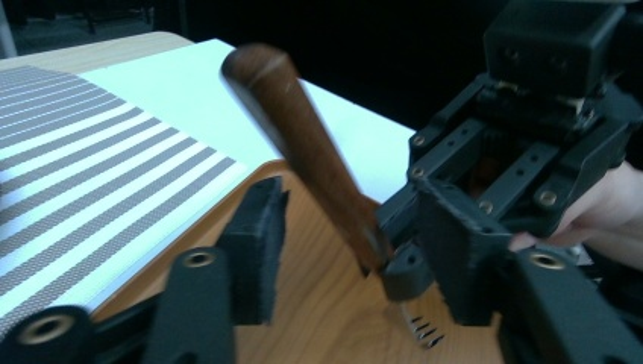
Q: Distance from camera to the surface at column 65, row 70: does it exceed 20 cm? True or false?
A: true
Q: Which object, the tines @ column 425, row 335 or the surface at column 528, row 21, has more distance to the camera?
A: Of the tines @ column 425, row 335 and the surface at column 528, row 21, the one with the larger depth is the tines @ column 425, row 335.
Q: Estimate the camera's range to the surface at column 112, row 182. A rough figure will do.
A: The z-distance from the camera to the surface at column 112, row 182 is 26 cm.
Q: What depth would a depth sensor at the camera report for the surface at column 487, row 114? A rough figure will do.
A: The surface at column 487, row 114 lies at roughly 17 cm from the camera.
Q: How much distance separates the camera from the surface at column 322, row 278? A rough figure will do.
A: The picture puts the surface at column 322, row 278 at a depth of 24 cm.
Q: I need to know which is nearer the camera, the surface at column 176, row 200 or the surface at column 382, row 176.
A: Of the surface at column 176, row 200 and the surface at column 382, row 176, the lower depth value goes to the surface at column 176, row 200.
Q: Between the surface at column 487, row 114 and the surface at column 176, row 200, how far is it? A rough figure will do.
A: The real-world distance between the surface at column 176, row 200 and the surface at column 487, row 114 is approximately 23 cm.
